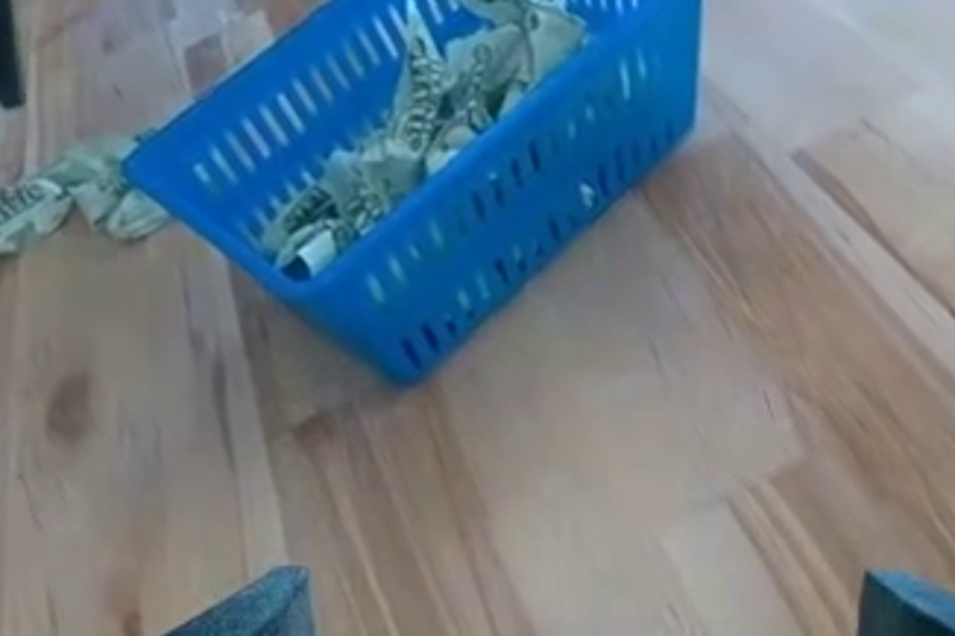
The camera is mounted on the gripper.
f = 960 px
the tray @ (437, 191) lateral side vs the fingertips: left
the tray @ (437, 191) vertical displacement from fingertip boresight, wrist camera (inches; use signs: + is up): 1.2
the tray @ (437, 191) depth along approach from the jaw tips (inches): 6.1
